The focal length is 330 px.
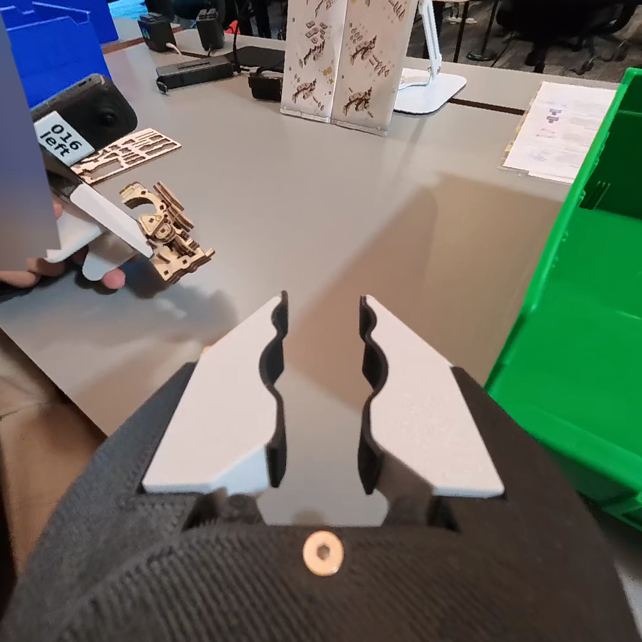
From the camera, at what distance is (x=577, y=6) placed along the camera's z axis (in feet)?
5.044

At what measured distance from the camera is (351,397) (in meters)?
0.207

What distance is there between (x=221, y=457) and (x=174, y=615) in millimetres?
27

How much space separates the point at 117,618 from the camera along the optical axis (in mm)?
43

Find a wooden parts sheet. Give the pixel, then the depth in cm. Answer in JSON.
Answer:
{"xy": [132, 156], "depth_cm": 43.2}

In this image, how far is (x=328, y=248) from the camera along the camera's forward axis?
29.9 centimetres

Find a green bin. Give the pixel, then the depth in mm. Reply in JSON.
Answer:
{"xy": [633, 273], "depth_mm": 251}

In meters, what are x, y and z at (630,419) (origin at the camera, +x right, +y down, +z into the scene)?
(0.176, 0.056, 0.183)

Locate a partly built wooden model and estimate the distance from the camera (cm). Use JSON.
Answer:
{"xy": [169, 230], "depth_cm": 23.0}

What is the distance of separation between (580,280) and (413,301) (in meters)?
0.130

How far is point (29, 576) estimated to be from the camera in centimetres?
5.1

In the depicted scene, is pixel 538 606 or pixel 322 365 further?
pixel 322 365

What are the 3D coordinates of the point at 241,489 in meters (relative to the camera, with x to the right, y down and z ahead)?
(-0.016, 0.034, 0.067)

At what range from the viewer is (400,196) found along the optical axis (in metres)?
0.343

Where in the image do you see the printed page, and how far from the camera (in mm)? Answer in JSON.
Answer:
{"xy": [557, 129], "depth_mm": 411}

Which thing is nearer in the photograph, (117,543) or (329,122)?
(117,543)

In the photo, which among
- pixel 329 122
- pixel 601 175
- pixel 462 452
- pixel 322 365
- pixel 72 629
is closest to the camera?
pixel 72 629

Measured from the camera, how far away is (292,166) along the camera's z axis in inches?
15.59

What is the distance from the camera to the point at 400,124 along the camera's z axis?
17.69 inches

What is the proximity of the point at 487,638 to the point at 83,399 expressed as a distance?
251 millimetres

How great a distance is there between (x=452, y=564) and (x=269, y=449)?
0.038 metres
